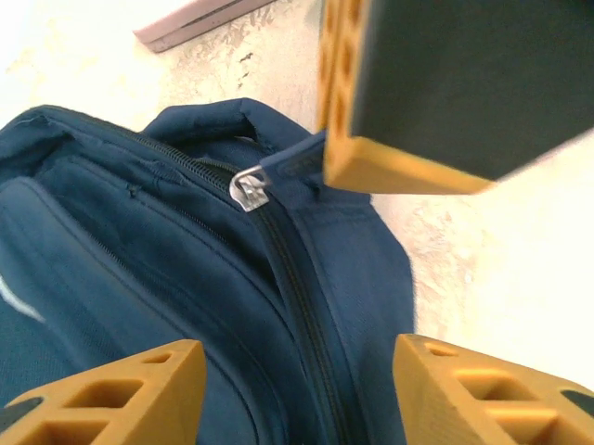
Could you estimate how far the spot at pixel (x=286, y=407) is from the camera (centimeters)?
about 13.1 cm
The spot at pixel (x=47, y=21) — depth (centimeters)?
about 40.8 cm
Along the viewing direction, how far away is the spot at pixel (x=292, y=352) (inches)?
about 5.2 in
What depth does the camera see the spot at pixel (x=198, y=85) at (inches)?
about 11.3 in
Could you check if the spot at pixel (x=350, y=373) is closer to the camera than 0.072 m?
no
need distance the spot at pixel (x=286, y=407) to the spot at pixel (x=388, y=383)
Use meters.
about 0.040 m
